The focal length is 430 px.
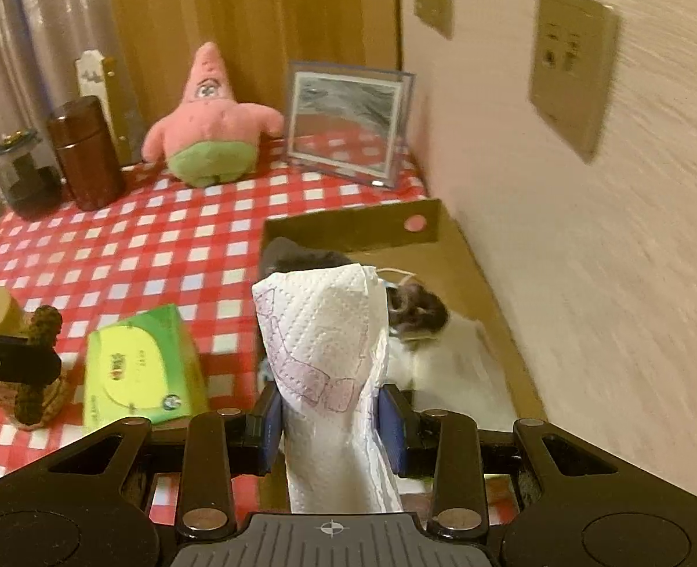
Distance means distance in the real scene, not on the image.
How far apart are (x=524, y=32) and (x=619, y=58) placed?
4.46 inches

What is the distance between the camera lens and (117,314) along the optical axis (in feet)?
1.604

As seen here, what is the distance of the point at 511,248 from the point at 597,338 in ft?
0.466

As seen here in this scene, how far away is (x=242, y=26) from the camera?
0.642 metres

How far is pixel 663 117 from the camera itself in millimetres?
140

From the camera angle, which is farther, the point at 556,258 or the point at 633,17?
the point at 556,258

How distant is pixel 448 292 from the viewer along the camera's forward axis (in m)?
0.474

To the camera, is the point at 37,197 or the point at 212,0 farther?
the point at 37,197

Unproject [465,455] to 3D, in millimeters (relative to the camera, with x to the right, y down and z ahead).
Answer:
(23, 32, 76)

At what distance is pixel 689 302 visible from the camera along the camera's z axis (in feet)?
0.456

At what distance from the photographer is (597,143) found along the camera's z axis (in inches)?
7.76

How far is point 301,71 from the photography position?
0.627m

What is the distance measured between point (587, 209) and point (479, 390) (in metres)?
0.164

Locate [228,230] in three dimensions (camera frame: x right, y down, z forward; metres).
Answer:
(-0.170, -0.075, 0.595)

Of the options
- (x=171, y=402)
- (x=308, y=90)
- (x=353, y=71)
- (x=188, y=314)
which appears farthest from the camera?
(x=308, y=90)

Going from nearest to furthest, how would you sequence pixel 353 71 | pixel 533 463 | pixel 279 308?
1. pixel 533 463
2. pixel 279 308
3. pixel 353 71

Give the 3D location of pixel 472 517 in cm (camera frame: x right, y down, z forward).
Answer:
(1.9, 3.5, 5.7)

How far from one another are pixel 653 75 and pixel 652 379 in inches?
5.45

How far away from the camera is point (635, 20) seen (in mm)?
137

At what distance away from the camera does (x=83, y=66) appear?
3.691 ft

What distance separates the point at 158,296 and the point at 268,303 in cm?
42.4

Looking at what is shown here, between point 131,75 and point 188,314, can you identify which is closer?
point 188,314

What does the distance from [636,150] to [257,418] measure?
19.5 centimetres
